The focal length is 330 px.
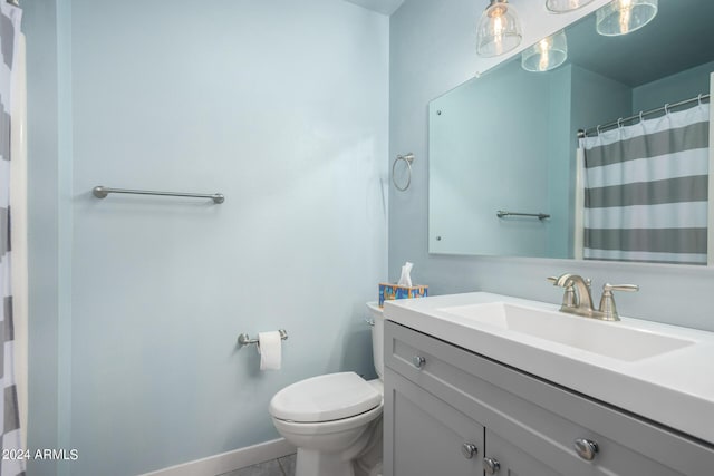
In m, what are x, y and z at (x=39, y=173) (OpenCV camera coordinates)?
(-1.18, -0.24, 1.23)

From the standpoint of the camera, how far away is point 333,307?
72.6 inches

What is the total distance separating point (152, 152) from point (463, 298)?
4.74 feet

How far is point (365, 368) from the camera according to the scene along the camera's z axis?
6.40 feet

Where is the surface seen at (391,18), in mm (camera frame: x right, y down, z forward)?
(208, -1342, 2012)

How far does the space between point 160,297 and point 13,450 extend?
63 centimetres

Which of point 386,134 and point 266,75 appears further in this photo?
point 386,134

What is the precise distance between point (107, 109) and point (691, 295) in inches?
81.4

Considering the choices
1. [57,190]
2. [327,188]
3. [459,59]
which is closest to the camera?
[57,190]

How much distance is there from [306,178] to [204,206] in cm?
52

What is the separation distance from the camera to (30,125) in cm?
121

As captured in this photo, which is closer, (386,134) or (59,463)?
(59,463)

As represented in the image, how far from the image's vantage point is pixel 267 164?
1672 millimetres

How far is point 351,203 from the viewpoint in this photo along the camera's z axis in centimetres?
190

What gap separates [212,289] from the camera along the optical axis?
1.56 metres

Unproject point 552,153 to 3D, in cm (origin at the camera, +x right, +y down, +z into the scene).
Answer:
(69, -30, 116)

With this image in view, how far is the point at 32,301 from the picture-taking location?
119 cm

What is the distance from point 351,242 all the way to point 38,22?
157 cm

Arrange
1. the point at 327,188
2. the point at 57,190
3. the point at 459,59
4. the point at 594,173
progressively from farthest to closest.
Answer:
the point at 327,188 → the point at 459,59 → the point at 57,190 → the point at 594,173

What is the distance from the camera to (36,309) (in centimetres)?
120

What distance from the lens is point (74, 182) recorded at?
1322 mm

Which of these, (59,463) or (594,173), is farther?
(59,463)

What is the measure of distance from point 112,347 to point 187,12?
151cm
